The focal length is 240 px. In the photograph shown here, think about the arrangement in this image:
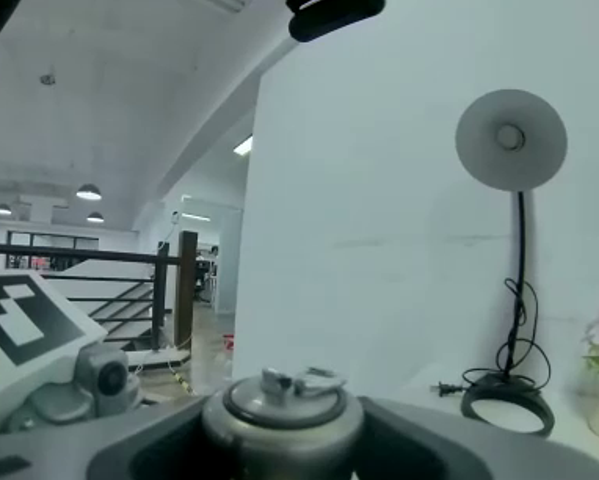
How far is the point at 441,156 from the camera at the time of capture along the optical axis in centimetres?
54.1

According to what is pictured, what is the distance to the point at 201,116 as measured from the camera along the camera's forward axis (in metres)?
1.98

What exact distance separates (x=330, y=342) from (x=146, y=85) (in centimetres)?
368.4

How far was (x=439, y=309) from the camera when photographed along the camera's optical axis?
476 mm

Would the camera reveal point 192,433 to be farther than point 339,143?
No

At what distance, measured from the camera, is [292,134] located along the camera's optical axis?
3.310 ft

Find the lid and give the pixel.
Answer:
(262, 397)

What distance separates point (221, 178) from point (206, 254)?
1620 mm

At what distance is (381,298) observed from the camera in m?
0.59

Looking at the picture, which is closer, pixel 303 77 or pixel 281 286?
pixel 281 286

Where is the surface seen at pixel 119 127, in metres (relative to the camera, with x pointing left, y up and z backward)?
(2.877, 1.966, -3.173)

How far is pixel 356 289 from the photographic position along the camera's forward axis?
653 mm

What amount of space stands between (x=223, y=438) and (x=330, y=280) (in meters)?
0.68

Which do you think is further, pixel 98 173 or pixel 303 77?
pixel 98 173

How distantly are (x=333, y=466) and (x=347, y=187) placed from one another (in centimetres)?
73.8

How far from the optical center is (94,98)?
8.053ft

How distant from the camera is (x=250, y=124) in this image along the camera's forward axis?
3.27 metres

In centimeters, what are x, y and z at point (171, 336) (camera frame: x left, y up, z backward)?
(130.8, -95.5, -205.3)
